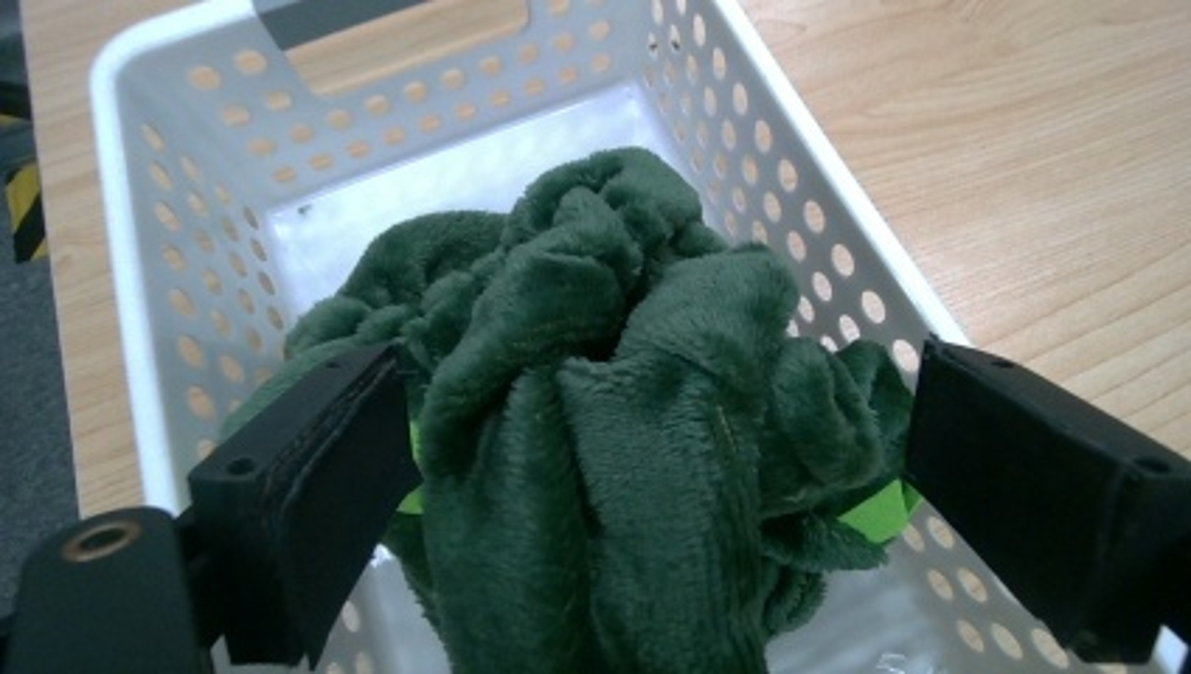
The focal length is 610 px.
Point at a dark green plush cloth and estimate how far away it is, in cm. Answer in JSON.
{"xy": [658, 442], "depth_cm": 9.8}
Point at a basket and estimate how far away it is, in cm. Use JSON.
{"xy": [262, 172], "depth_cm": 21.5}
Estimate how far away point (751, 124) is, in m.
0.172
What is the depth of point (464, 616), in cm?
10.0
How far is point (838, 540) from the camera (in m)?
0.143
